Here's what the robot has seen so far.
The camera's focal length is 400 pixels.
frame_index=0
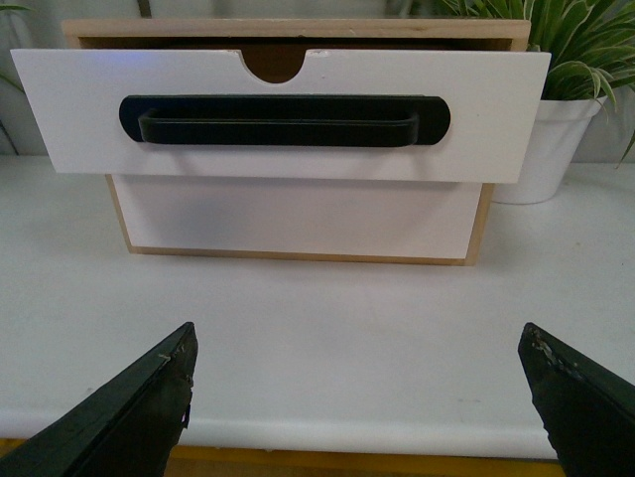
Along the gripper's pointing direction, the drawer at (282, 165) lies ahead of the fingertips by 18.4 cm.
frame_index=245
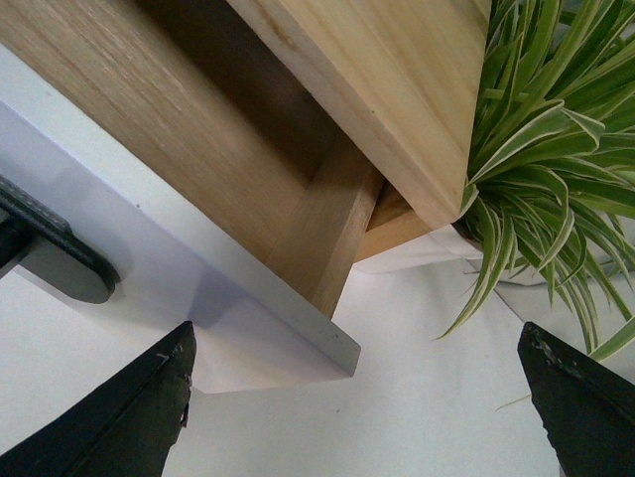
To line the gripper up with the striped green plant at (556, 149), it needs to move 13.5 cm to the right.
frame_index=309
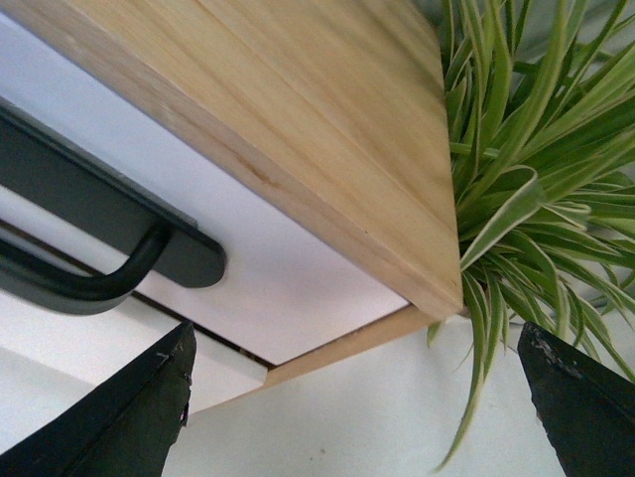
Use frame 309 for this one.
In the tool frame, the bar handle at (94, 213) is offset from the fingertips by 7.2 cm to the left, 2.1 cm up and 2.6 cm forward.
